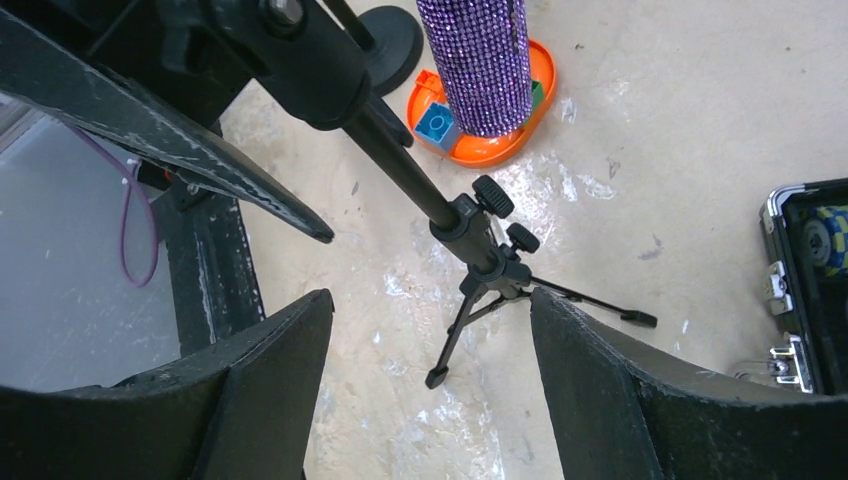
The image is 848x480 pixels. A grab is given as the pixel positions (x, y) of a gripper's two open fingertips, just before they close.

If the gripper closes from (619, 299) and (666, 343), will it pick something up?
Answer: No

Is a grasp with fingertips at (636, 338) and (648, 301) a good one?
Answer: Yes

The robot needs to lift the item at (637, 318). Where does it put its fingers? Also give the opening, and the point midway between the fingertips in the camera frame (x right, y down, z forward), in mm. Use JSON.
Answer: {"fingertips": [[626, 344], [627, 286]], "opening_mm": 41, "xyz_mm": [137, 48, 302]}

